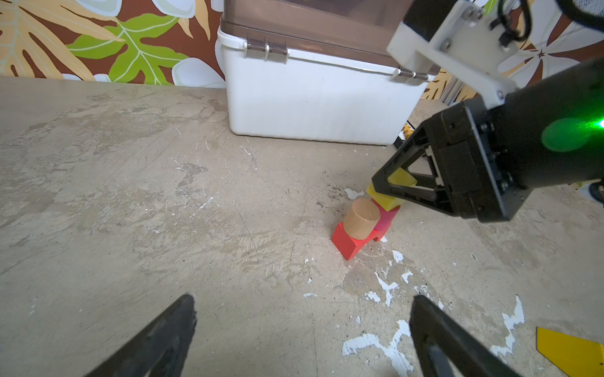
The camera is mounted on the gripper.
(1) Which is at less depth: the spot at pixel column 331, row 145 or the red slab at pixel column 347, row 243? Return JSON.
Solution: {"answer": "red slab at pixel column 347, row 243"}
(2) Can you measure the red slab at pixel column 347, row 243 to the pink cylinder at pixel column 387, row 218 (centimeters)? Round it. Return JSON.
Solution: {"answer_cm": 5}
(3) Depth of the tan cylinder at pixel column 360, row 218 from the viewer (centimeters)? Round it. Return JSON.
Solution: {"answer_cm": 21}
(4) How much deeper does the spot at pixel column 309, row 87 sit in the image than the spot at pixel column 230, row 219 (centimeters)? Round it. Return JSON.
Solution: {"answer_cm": 7}
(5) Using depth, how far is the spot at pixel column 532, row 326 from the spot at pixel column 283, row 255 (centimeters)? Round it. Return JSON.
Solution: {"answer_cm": 27}
